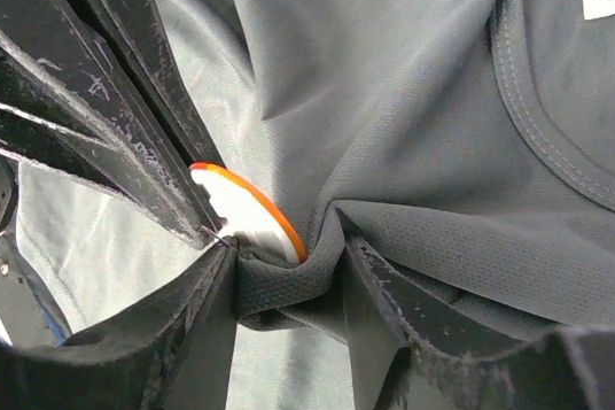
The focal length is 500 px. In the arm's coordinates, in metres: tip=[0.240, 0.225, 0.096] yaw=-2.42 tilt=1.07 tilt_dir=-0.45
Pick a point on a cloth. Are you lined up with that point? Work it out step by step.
Cloth: pixel (532, 144)
Going straight down, the gripper lands at: (290, 242)
Error right in the picture ≈ 0.053 m
Error up in the picture ≈ 0.035 m
Picture right, in the arm's axes = (cos(yaw), sin(yaw)) = (cos(-2.42), sin(-2.42)) = (-0.751, -0.661)
Picture up, in the arm's axes = (-sin(yaw), cos(yaw)) = (0.661, -0.751)
Move = error right * picture right + error up * picture up = 0.053 * (-0.751, -0.661) + 0.035 * (0.661, -0.751) = (-0.017, -0.061) m
Target = tip + move = (0.240, 0.225) + (-0.017, -0.061) = (0.223, 0.164) m
Length of the move = sqrt((-0.017)^2 + (-0.061)^2) = 0.063 m
Lined up (within 0.02 m)? 0.063 >= 0.02, so no
